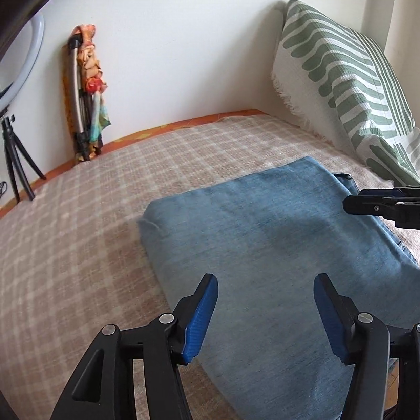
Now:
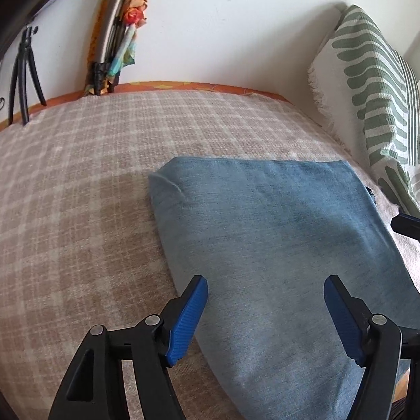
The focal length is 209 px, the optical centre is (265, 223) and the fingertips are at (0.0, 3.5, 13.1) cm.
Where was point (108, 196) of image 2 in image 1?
[112, 244]
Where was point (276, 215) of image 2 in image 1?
[240, 227]
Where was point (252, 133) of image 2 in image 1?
[226, 156]
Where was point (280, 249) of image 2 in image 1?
[246, 255]
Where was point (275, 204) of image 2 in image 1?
[238, 217]
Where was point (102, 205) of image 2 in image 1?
[108, 252]
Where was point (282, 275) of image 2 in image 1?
[250, 277]
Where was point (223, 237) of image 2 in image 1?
[194, 256]
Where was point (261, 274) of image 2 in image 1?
[229, 280]
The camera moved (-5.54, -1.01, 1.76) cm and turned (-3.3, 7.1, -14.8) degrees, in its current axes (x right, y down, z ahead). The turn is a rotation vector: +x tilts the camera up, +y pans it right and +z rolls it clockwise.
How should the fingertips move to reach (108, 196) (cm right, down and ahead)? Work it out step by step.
Match in image 1: (112, 244)
Lens distortion: too large to triangulate
Depth ≈ 15.7 cm
Right of the camera ≈ -15.0 cm
Down from the camera ≈ -2.6 cm
Offset = (right, down, depth) - fingertips = (-15.0, -2.6, 15.7) - (0.0, 3.5, 13.1) = (-15.0, -6.1, 2.6) cm
Between the fingers? no
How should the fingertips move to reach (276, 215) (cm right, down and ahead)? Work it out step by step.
Match in image 1: (240, 227)
Lens distortion: small
Corrected for the turn = (240, 227) rotated by (3.3, -7.1, 14.8) degrees = (215, 205)
Disparity in x = 215 - 276 = -61 px
Pixels from centre = 215 - 265 = -50 px
Depth = (focal length × move right - pixels from centre × move ahead) / disparity = (209 × (-5.54) - (-50) × 1.76) / (-61) = (-1157.86 - (-88)) / (-61) = -1069.86 / (-61) = 17.5 cm
Right of the camera = (x - centre x) × depth / focal length = (276 - 265) × 17.5 / 209 = 0.9 cm
Down from the camera = (y - centre y) × depth / focal length = (215 - 223) × 17.5 / 209 = -0.7 cm
Offset = (right, down, depth) - fingertips = (0.9, -0.7, 17.5) - (0.0, 3.5, 13.1) = (0.9, -4.2, 4.4) cm
Between the fingers? no
